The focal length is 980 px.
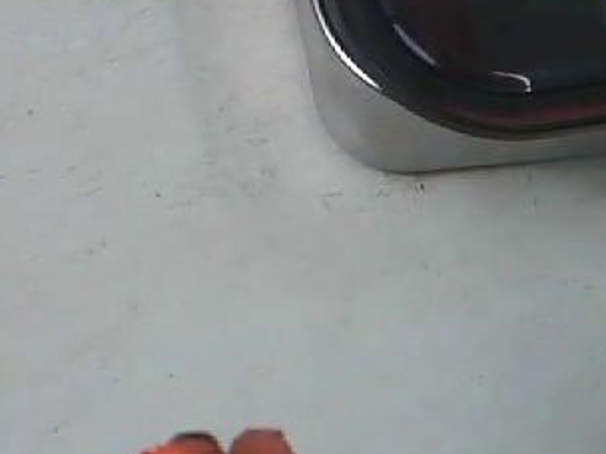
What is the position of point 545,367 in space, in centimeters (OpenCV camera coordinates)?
(7.1, 4.2, 29.9)

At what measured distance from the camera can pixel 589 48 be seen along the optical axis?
250mm

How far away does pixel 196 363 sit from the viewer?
0.927 ft

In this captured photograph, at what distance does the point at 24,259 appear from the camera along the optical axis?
0.285 meters

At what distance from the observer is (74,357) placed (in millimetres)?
277

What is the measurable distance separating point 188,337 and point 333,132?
0.266ft

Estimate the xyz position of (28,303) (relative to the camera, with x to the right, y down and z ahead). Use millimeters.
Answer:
(-80, 22, 281)

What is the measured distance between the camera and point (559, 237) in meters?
0.315

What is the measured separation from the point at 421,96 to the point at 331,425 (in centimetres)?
10.0

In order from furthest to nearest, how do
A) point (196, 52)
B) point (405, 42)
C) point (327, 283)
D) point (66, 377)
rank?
point (196, 52)
point (327, 283)
point (66, 377)
point (405, 42)

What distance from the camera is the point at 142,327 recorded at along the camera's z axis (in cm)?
28.4

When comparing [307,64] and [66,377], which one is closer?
[66,377]

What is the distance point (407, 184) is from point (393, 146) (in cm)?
3.0

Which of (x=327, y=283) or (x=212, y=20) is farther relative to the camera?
(x=212, y=20)

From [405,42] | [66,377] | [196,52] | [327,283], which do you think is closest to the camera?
[405,42]

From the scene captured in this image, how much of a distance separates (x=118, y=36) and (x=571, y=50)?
0.144 meters

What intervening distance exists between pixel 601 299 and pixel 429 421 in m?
0.068

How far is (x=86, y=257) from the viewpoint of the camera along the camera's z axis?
0.946 ft

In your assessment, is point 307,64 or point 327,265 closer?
point 327,265

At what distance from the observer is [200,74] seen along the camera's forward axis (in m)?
0.317

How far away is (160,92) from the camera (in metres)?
0.312

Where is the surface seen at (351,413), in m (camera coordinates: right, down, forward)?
(0.014, 0.054, 0.285)

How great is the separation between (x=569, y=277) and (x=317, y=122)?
9.1 centimetres
